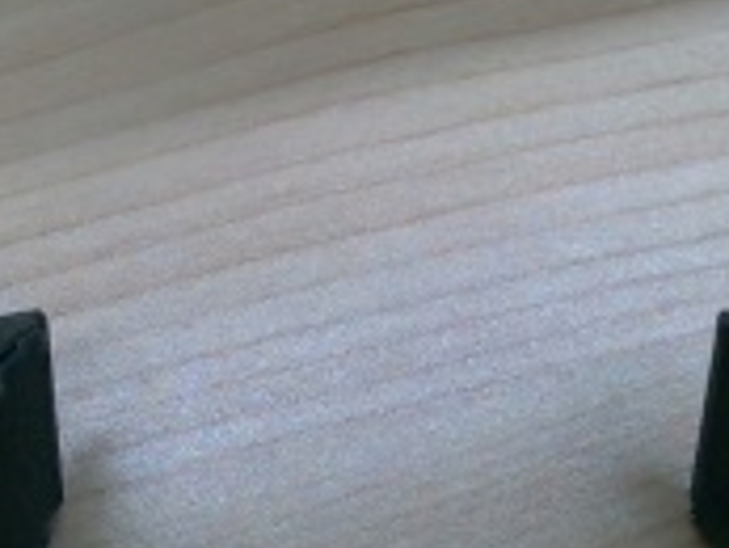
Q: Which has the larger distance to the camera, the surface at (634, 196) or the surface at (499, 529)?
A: surface at (634, 196)
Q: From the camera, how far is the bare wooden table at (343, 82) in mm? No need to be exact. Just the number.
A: 137
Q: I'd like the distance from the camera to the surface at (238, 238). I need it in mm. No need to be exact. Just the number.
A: 122
